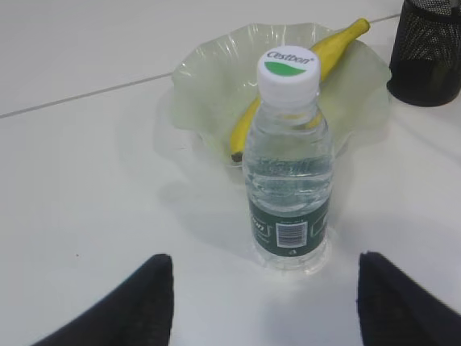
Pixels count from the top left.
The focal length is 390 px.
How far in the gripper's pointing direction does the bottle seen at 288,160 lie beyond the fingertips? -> About 115 millimeters
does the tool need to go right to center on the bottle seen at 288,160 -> Yes
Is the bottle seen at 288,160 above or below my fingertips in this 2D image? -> Above
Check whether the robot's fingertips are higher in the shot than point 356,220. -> No
